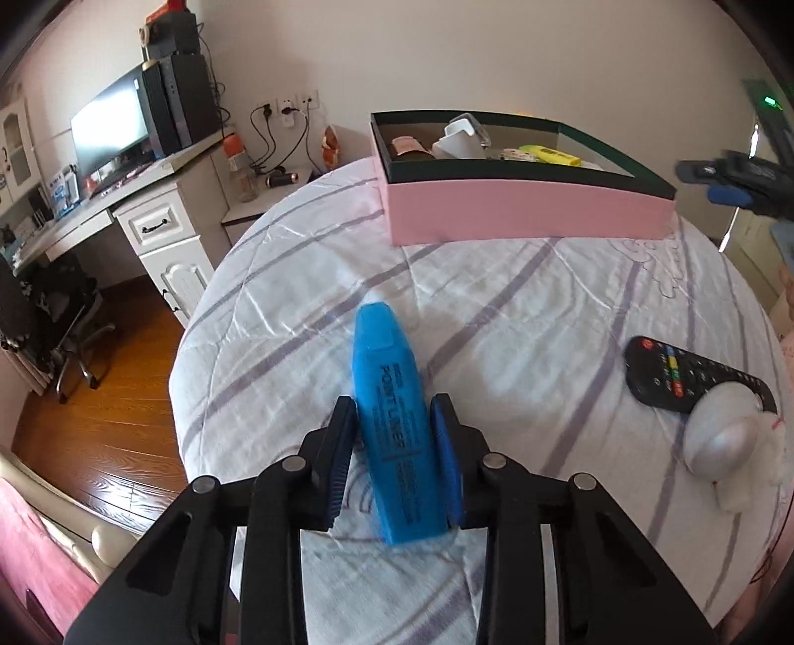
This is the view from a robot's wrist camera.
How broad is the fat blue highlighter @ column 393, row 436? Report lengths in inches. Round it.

1 inch, roughly.

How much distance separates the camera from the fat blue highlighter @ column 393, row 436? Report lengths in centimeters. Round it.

Around 10 centimeters.

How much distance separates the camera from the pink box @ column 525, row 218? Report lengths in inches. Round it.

Close to 8 inches.

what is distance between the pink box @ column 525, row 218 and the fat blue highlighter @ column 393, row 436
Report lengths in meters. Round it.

Approximately 0.18 meters.

